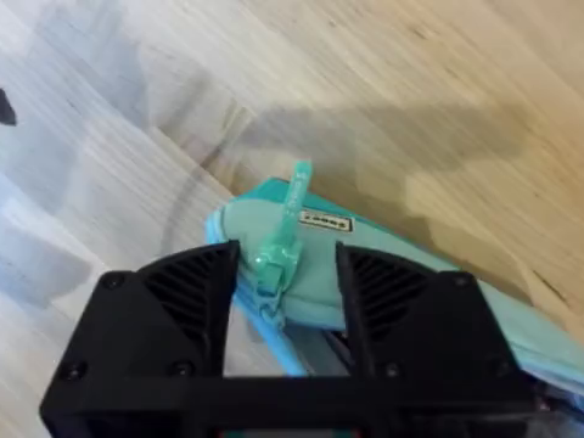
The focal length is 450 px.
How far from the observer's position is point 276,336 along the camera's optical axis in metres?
0.211

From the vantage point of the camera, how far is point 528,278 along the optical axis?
28.0 centimetres

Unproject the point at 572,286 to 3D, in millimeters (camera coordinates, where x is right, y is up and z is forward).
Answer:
(173, -42, 279)

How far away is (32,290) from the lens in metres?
0.297

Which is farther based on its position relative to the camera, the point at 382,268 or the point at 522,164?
the point at 522,164

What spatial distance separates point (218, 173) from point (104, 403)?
19.3 centimetres

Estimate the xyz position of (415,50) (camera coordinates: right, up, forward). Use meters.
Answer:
(0.073, 0.100, 0.263)

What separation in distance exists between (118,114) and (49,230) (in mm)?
90

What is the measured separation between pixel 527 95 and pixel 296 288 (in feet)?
0.592

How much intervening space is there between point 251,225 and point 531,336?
0.482 feet

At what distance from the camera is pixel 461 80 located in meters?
0.264

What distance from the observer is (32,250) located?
29.3cm

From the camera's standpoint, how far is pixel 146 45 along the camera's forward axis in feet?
0.885

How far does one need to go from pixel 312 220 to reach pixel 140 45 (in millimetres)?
152

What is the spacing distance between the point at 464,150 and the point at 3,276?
0.310 metres

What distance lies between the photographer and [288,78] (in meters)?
0.269

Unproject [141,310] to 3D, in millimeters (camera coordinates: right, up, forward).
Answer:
(-45, -27, 132)

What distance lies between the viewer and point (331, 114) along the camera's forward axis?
27.1 cm

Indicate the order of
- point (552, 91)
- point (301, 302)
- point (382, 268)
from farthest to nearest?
point (552, 91) > point (301, 302) > point (382, 268)

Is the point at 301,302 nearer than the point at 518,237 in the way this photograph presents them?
Yes

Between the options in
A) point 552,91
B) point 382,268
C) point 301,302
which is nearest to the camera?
point 382,268

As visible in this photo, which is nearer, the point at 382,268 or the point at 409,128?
the point at 382,268

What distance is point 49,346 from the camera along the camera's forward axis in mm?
303
